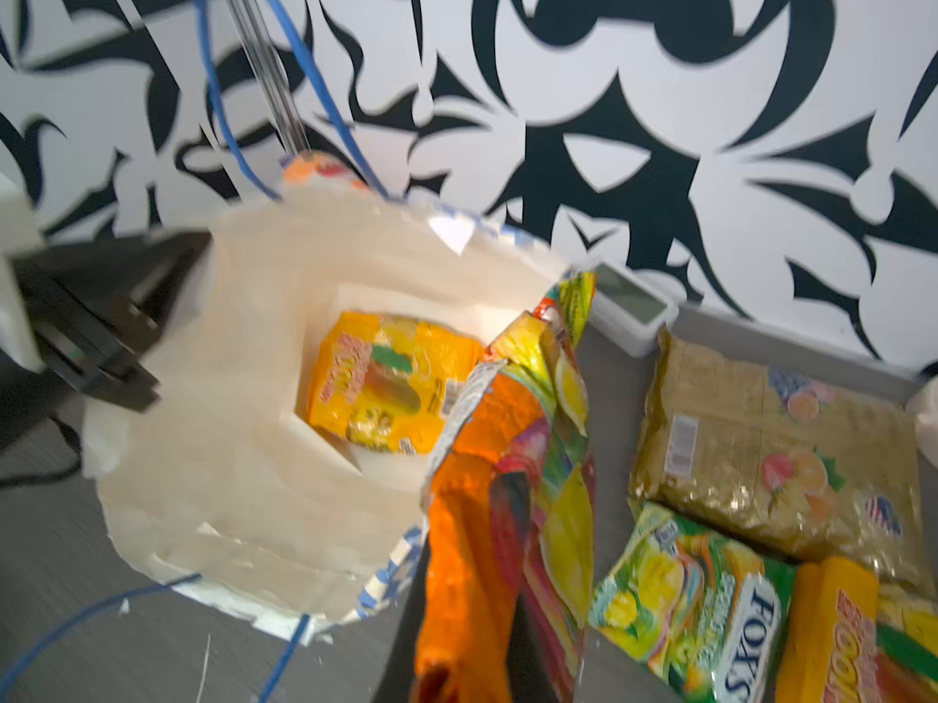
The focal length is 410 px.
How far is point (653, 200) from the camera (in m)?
0.55
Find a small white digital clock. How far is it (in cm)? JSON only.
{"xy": [633, 305], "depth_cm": 51.8}
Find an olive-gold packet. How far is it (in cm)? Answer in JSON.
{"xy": [773, 443], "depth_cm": 38.6}
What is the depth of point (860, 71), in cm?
37.4
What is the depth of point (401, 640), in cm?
5.9
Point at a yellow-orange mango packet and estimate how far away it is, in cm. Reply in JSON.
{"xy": [389, 385], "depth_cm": 45.6}
